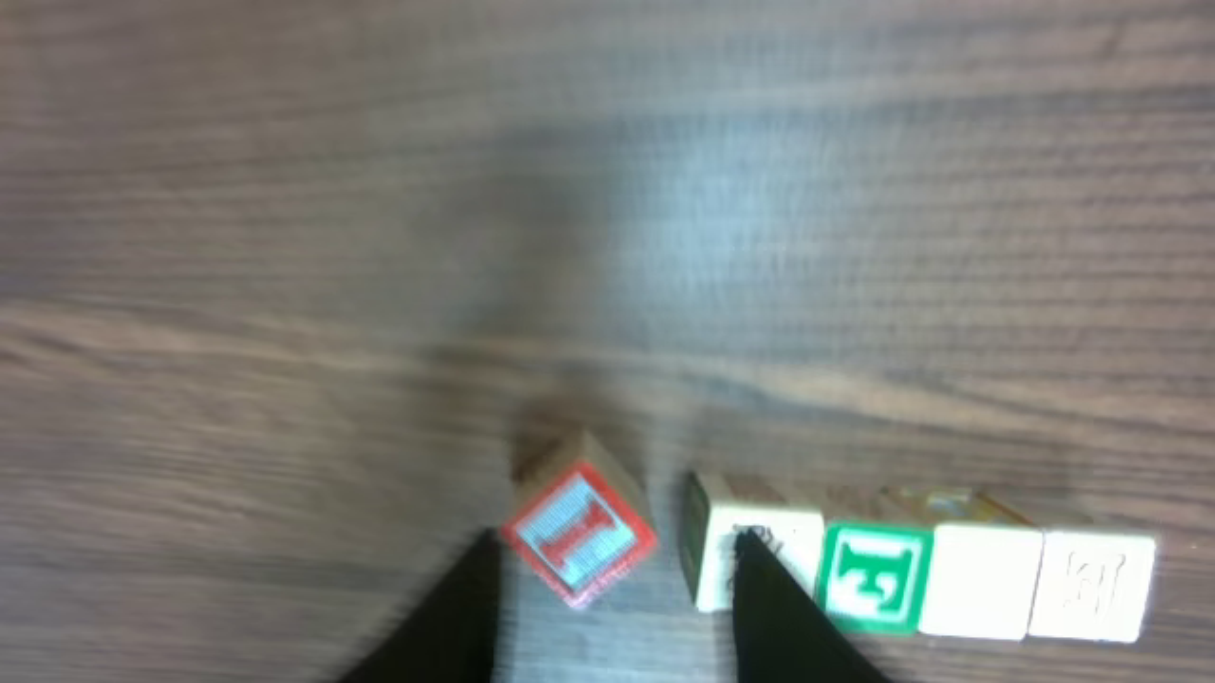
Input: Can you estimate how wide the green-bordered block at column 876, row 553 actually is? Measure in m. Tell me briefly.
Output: Just about 0.029m.
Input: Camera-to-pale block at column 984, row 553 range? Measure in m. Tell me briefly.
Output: Approximately 0.161m.
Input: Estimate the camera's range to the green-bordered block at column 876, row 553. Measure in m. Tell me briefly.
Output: About 0.159m.
